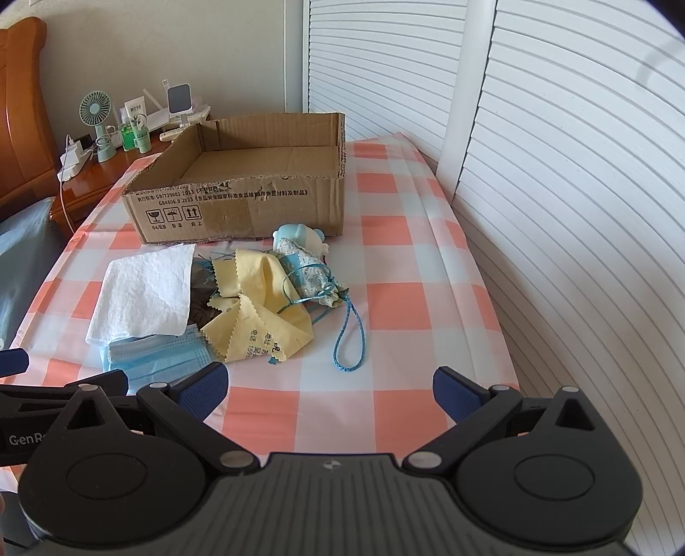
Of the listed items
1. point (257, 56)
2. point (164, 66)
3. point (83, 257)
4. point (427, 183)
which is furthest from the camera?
point (257, 56)

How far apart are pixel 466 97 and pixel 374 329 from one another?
356mm

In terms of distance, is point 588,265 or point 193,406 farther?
point 588,265

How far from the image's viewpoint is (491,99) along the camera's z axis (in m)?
0.327

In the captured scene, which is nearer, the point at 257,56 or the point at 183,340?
the point at 183,340

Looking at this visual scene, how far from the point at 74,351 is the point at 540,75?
0.596 meters

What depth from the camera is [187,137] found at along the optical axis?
0.435 m

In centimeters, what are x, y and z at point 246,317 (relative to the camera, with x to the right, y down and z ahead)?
(-7.3, 2.1, 26.5)

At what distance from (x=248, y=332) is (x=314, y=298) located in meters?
0.065

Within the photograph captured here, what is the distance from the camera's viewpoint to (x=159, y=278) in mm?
268

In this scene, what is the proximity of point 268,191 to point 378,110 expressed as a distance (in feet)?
1.611

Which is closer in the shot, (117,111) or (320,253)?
(320,253)

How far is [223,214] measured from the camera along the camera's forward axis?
1.062 ft

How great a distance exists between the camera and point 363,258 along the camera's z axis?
0.336 metres

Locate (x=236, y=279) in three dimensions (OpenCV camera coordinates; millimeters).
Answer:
(-86, -12, 281)

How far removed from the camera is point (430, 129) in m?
0.513

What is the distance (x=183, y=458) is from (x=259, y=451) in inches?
6.80

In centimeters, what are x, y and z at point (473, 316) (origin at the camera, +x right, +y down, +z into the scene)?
(13.6, 2.2, 28.4)

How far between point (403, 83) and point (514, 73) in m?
0.298

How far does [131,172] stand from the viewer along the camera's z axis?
0.492 metres

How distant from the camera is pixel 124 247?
1.159 ft

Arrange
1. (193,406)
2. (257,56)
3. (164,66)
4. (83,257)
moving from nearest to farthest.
1. (193,406)
2. (83,257)
3. (164,66)
4. (257,56)

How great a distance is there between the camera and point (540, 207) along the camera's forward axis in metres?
0.324
